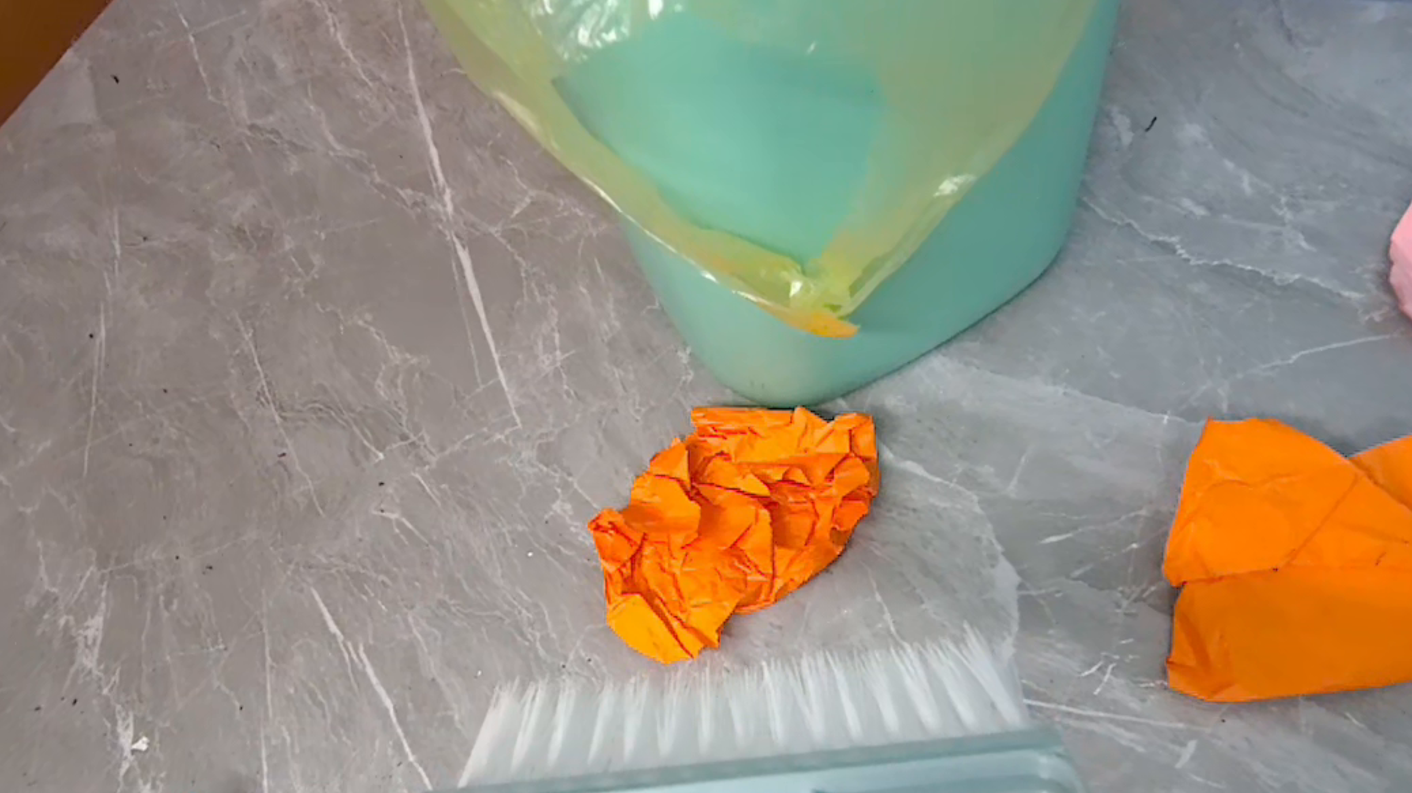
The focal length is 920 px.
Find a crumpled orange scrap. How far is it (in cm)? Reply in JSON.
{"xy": [739, 527], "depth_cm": 36.4}
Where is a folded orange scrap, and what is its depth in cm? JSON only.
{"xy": [1324, 570], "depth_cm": 30.7}
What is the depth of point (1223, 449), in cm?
33.0
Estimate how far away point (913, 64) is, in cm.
20.3
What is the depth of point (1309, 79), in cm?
43.3
